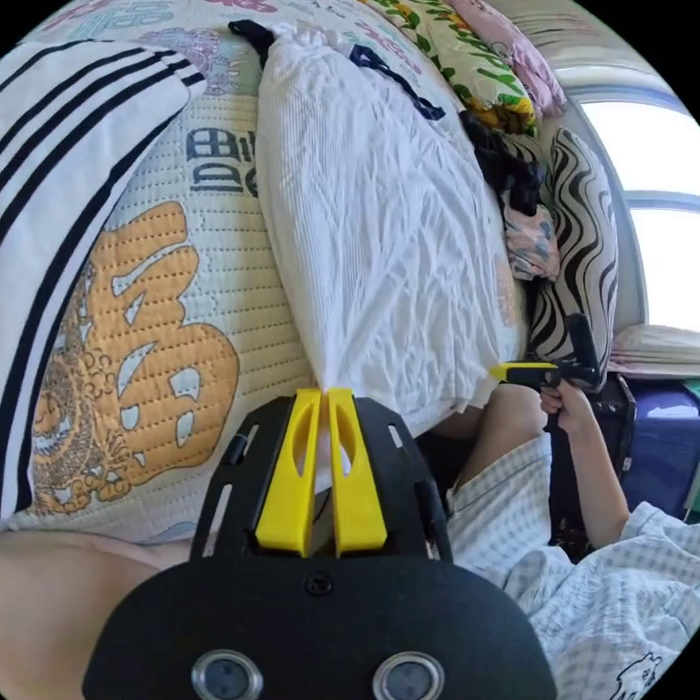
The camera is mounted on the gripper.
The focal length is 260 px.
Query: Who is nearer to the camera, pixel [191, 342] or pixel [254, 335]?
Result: pixel [191, 342]
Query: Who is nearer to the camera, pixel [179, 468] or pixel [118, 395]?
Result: pixel [118, 395]
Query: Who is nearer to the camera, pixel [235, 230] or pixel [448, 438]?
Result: pixel [235, 230]
